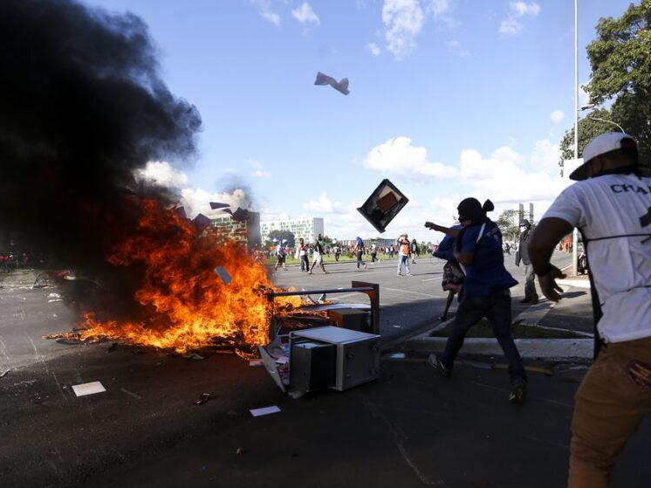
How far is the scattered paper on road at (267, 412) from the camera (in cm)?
426.2
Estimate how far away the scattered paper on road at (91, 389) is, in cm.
496.5
